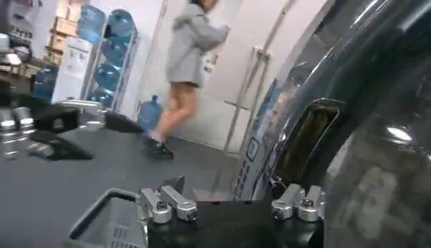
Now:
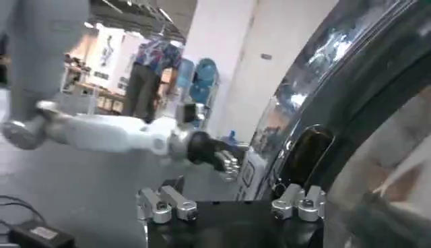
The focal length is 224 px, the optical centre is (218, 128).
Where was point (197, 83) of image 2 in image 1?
[111, 39]
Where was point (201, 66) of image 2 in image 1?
[115, 18]
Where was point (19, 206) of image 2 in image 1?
out of view
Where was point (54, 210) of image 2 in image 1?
out of view
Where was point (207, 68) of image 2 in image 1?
[122, 21]
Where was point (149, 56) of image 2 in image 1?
out of view
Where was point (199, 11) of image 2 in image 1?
out of view
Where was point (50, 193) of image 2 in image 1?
out of view
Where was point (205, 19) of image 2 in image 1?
out of view
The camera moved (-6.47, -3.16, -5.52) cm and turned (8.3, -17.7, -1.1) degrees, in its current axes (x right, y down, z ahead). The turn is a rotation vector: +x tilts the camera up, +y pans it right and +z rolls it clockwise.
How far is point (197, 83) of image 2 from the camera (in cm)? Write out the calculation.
In image 1: (111, 39)
Lens distortion: small
Without the rotation = (111, 39) rotated by (-8.3, 17.7, 1.1) degrees = (191, 80)
Parallax in x = 191 - 197 = -6 px, too small to triangulate
Depth: about 219.2 cm
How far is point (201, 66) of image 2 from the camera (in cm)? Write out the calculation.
In image 1: (115, 18)
Lens distortion: small
Without the rotation = (115, 18) rotated by (-8.3, 17.7, 1.1) degrees = (195, 62)
Parallax in x = 195 - 201 = -6 px, too small to triangulate
Depth: about 216.0 cm
